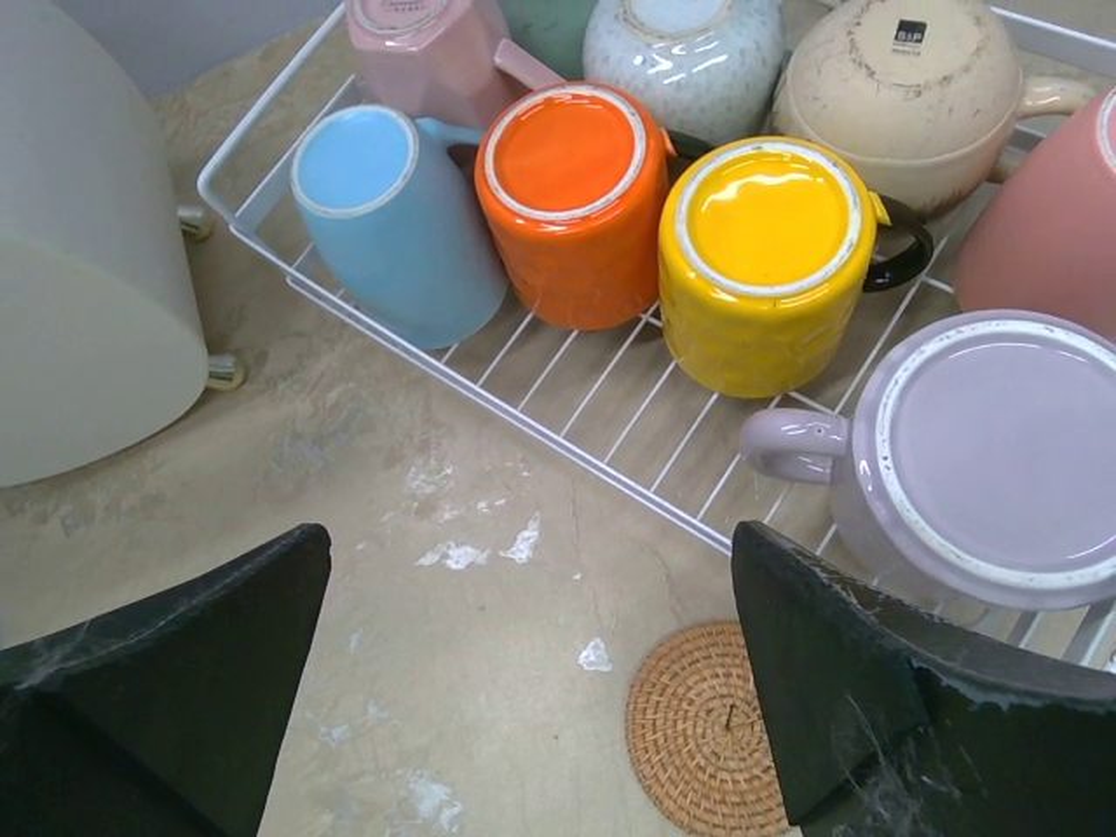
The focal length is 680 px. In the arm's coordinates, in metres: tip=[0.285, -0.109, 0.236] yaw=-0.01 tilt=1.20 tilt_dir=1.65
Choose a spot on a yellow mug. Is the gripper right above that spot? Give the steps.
Yellow mug: at (769, 222)
Where the gripper would land: (635, 617)
Offset right in the image ~ 0.071 m
Offset up in the image ~ 0.136 m
Image right, in the arm's axes = (cos(yaw), sin(yaw)) = (cos(-0.01), sin(-0.01)) = (1.000, -0.010)
Image up, in the arm's axes = (-sin(yaw), cos(yaw)) = (0.010, 1.000)
Move = offset right * image right + offset up * image up = 0.071 * (1.000, -0.010) + 0.136 * (0.010, 1.000) = (0.072, 0.135) m
Goal = tip + move = (0.285, -0.109) + (0.072, 0.135) = (0.357, 0.026) m
Length of the move = sqrt(0.072**2 + 0.135**2) = 0.153 m
Lined up (within 0.02 m)? 0.153 >= 0.02, so no
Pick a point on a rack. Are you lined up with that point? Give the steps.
Rack: at (602, 396)
Where the gripper would land: (635, 617)
Offset right in the image ~ -0.014 m
Offset up in the image ~ 0.122 m
Image right, in the arm's axes = (cos(yaw), sin(yaw)) = (cos(-0.01), sin(-0.01)) = (1.000, -0.010)
Image up, in the arm's axes = (-sin(yaw), cos(yaw)) = (0.010, 1.000)
Move = offset right * image right + offset up * image up = -0.014 * (1.000, -0.010) + 0.122 * (0.010, 1.000) = (-0.013, 0.122) m
Goal = tip + move = (0.285, -0.109) + (-0.013, 0.122) = (0.272, 0.013) m
Length of the move = sqrt((-0.013)**2 + 0.122**2) = 0.123 m
Lined up (within 0.02 m)? 0.123 >= 0.02, so no
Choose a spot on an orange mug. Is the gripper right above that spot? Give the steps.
Orange mug: at (571, 161)
Where the gripper would land: (635, 617)
Offset right in the image ~ -0.007 m
Offset up in the image ~ 0.175 m
Image right, in the arm's axes = (cos(yaw), sin(yaw)) = (cos(-0.01), sin(-0.01)) = (1.000, -0.010)
Image up, in the arm's axes = (-sin(yaw), cos(yaw)) = (0.010, 1.000)
Move = offset right * image right + offset up * image up = -0.007 * (1.000, -0.010) + 0.175 * (0.010, 1.000) = (-0.005, 0.175) m
Goal = tip + move = (0.285, -0.109) + (-0.005, 0.175) = (0.280, 0.066) m
Length of the move = sqrt((-0.005)**2 + 0.175**2) = 0.175 m
Lined up (within 0.02 m)? 0.175 >= 0.02, so no
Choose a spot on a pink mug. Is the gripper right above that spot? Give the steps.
Pink mug: at (440, 60)
Where the gripper would land: (635, 617)
Offset right in the image ~ -0.061 m
Offset up in the image ~ 0.224 m
Image right, in the arm's axes = (cos(yaw), sin(yaw)) = (cos(-0.01), sin(-0.01)) = (1.000, -0.010)
Image up, in the arm's axes = (-sin(yaw), cos(yaw)) = (0.010, 1.000)
Move = offset right * image right + offset up * image up = -0.061 * (1.000, -0.010) + 0.224 * (0.010, 1.000) = (-0.059, 0.225) m
Goal = tip + move = (0.285, -0.109) + (-0.059, 0.225) = (0.226, 0.116) m
Length of the move = sqrt((-0.059)**2 + 0.225**2) = 0.233 m
Lined up (within 0.02 m)? 0.233 >= 0.02, so no
